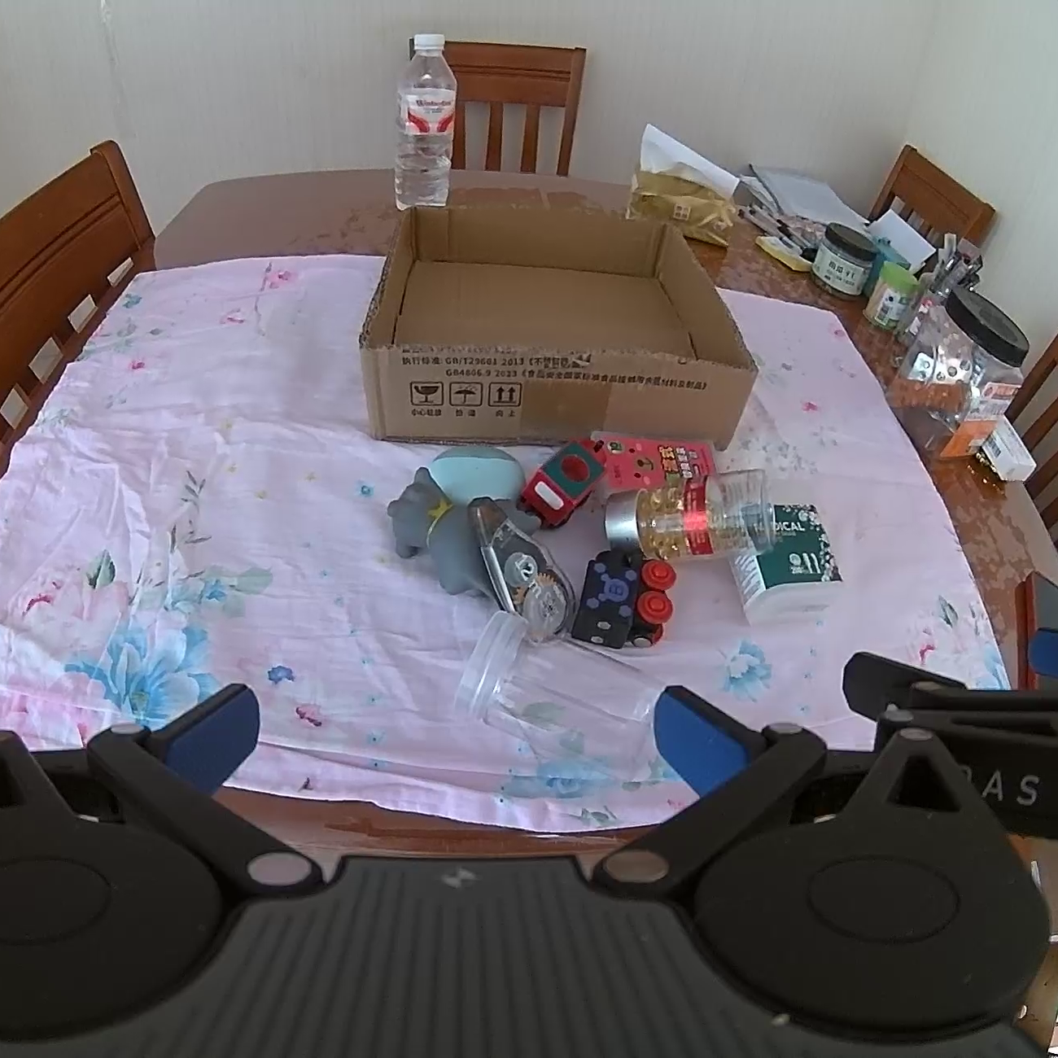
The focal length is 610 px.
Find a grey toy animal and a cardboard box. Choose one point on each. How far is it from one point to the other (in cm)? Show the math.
Grey toy animal: at (426, 523), depth ≈ 31.9 cm
Cardboard box: at (507, 325), depth ≈ 46.6 cm
Offset across the image ≈ 17.6 cm
Depth offset = 46.6 - 31.9 = 14.7 cm
Straight-line distance = √(offset across the image² + depth offset²) = √(17.6² + 14.7²) = 22.9 cm
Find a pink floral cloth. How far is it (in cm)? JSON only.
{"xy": [181, 531], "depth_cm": 34.6}
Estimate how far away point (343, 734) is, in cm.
28.3
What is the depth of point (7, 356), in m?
0.459
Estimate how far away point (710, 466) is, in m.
0.373
